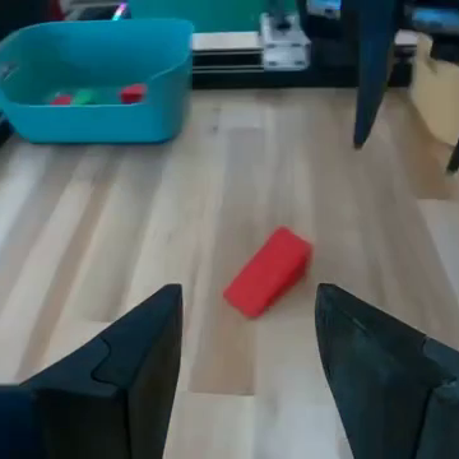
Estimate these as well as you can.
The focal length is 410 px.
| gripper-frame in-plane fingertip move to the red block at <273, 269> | Right: 2.9 centimetres; down: 6.4 centimetres. |
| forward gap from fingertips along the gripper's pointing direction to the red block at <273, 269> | 16.1 centimetres. |
